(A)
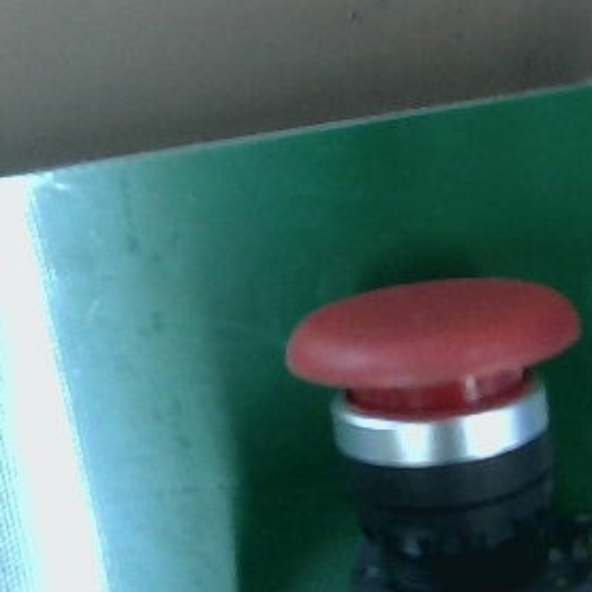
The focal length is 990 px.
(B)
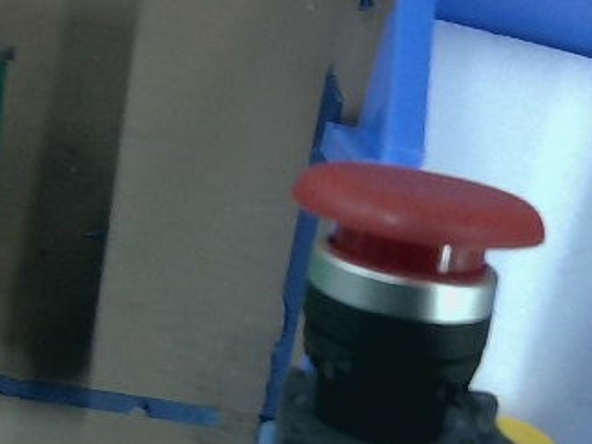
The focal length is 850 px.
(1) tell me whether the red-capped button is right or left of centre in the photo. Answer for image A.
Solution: right
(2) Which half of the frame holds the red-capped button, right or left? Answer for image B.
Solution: right
